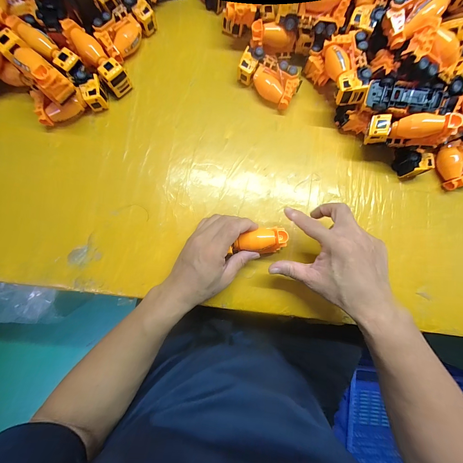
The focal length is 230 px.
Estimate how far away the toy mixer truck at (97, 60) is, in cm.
36.1
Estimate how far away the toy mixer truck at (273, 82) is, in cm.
38.9
